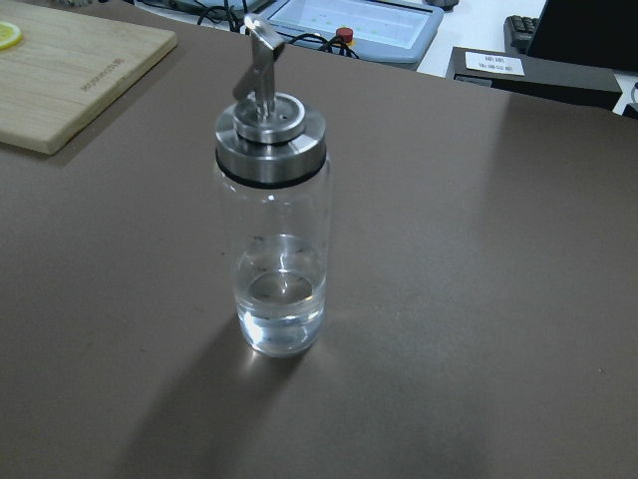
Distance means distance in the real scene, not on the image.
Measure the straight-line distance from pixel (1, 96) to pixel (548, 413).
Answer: Roughly 56.8 cm.
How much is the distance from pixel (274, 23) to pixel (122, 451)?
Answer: Roughly 72.6 cm.
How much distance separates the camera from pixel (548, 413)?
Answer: Roughly 29.3 cm.
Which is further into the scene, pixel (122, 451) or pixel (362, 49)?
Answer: Pixel (362, 49).
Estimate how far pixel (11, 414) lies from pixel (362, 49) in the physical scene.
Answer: Roughly 67.0 cm.
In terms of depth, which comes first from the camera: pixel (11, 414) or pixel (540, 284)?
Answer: Pixel (11, 414).
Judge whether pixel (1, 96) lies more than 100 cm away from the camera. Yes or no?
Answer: No.
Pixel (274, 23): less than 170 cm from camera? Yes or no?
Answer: Yes.
